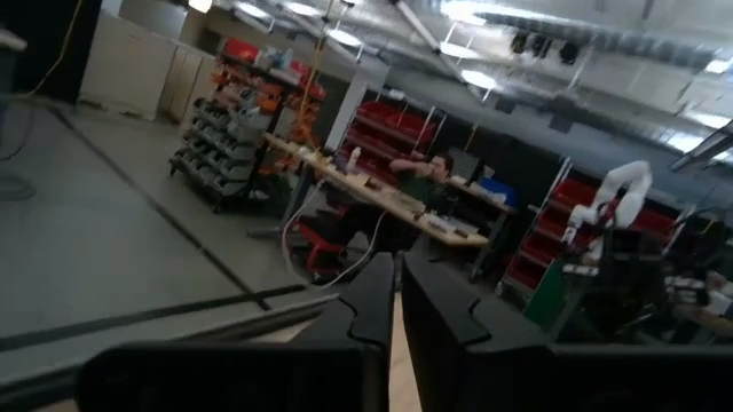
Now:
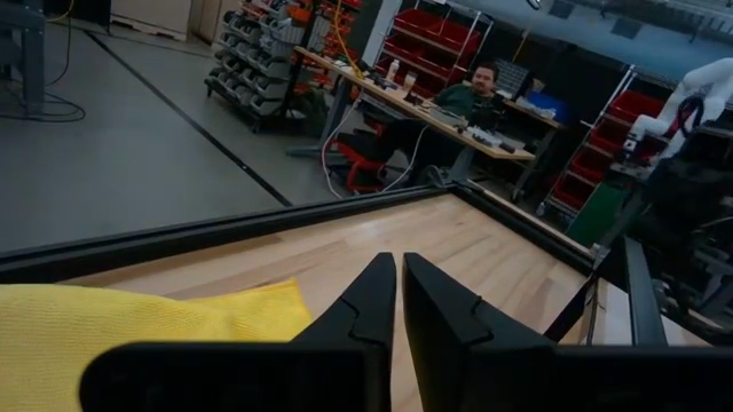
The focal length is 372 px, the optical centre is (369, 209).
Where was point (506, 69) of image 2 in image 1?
[460, 156]
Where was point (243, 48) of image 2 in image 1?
[210, 132]
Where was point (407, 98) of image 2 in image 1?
[367, 185]
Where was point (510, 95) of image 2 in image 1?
[464, 180]
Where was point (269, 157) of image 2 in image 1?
[229, 238]
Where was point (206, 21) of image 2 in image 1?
[177, 102]
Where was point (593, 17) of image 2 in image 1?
[533, 114]
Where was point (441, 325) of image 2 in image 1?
on the gripper
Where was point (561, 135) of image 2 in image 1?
[512, 218]
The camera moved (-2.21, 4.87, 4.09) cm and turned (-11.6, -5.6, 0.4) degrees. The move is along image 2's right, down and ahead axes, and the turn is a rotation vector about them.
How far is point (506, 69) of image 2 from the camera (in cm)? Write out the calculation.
Match in image 1: (460, 156)
Lens distortion: small
Without the rotation = (460, 156) rotated by (11.6, 5.6, -0.4) degrees = (505, 72)
Parallax in y = 72 − 69 = 3 px, too small to triangulate
Depth ≈ 482.5 cm
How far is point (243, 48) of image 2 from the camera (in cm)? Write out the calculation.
Match in image 1: (210, 132)
Lens distortion: small
Without the rotation = (210, 132) rotated by (11.6, 5.6, -0.4) degrees = (242, 54)
Parallax in y = 54 − 48 = 6 px, too small to triangulate
Depth ≈ 356.4 cm
